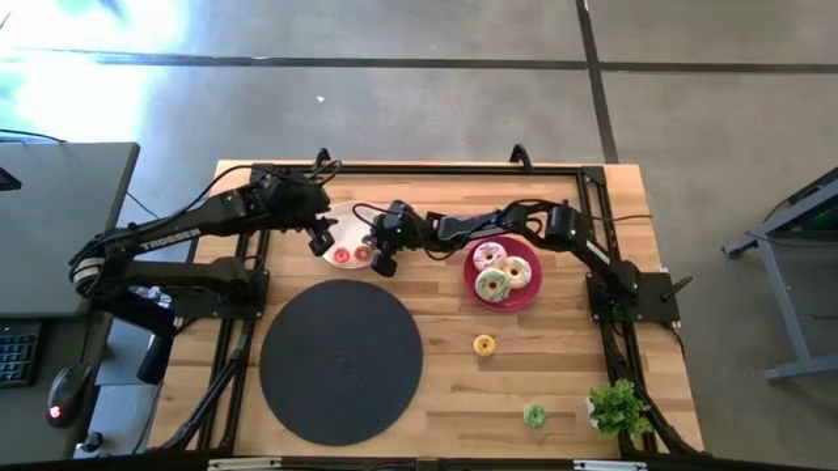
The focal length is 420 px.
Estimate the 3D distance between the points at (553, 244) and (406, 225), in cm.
30.6
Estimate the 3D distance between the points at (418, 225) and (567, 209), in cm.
31.0
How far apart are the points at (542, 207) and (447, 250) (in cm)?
22.6
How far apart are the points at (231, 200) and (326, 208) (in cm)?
25.5
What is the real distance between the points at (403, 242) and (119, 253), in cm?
54.6
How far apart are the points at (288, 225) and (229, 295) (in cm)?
23.7
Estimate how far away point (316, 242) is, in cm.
86.5
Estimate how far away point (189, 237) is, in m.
0.726
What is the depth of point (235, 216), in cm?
72.1
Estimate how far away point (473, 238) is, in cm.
88.3
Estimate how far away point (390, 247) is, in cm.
102.2
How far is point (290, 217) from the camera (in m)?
0.822
